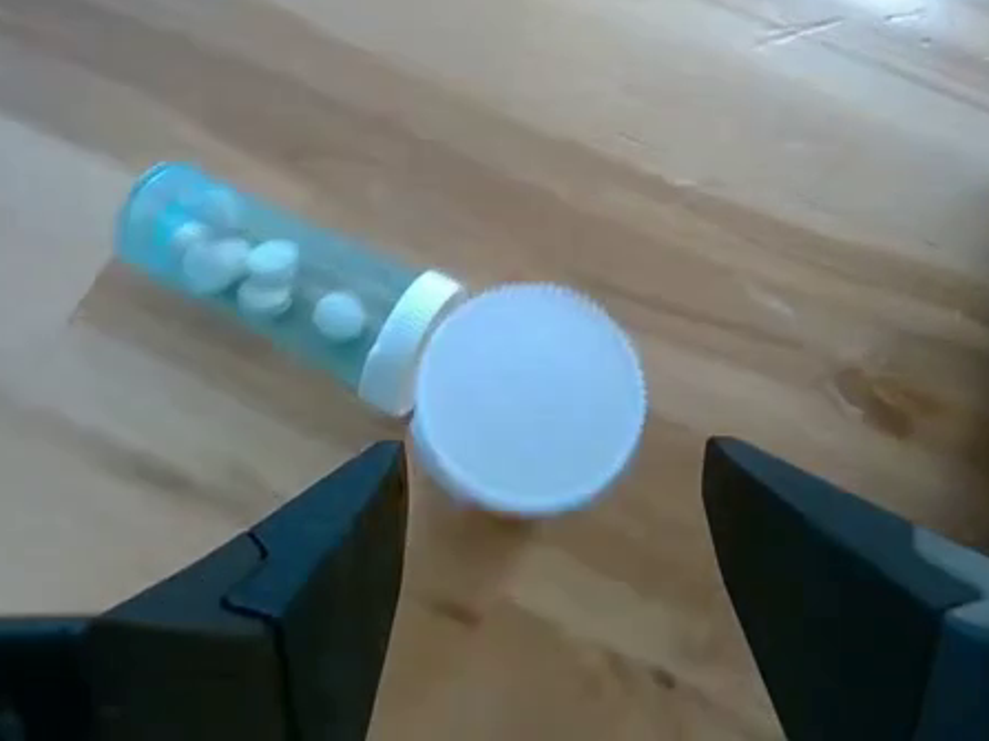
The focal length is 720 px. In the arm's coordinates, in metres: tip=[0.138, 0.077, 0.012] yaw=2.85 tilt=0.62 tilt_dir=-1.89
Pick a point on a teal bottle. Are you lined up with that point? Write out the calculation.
Teal bottle: at (259, 282)
Spot straight below the gripper: (567, 466)
Gap right in the picture ≈ -0.057 m
Gap up in the picture ≈ 0.038 m
Picture right, in the arm's axes = (cos(yaw), sin(yaw)) = (cos(2.85), sin(2.85)) = (-0.958, 0.287)
Picture up, in the arm's axes = (-sin(yaw), cos(yaw)) = (-0.287, -0.958)
Move = gap right × picture right + gap up × picture up = -0.057 × (-0.958, 0.287) + 0.038 × (-0.287, -0.958) = (0.044, -0.053) m
New position = tip + move = (0.138, 0.077) + (0.044, -0.053) = (0.182, 0.024) m
Distance to move = √(0.044² + (-0.053)²) = 0.069 m
Lined up (within 0.02 m)? 0.069 ≥ 0.02, so no
